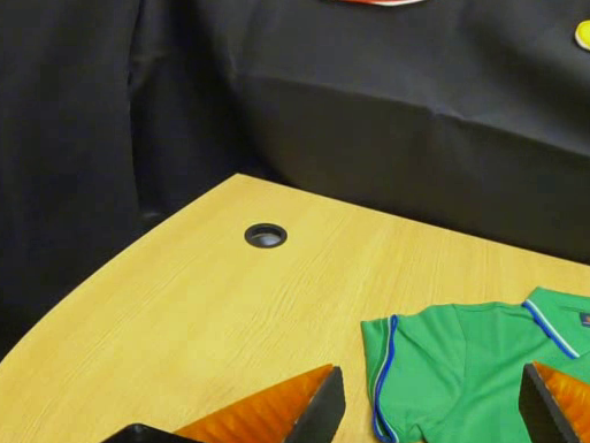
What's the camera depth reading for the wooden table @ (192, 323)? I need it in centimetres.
The wooden table @ (192, 323) has a depth from the camera of 32.7 cm.
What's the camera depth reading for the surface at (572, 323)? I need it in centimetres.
The surface at (572, 323) has a depth from the camera of 31.0 cm.
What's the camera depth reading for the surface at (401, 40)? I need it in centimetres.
The surface at (401, 40) has a depth from the camera of 41.9 cm.
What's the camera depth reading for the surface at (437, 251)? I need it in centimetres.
The surface at (437, 251) has a depth from the camera of 45.7 cm.
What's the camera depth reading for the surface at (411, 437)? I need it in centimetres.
The surface at (411, 437) has a depth from the camera of 21.7 cm.
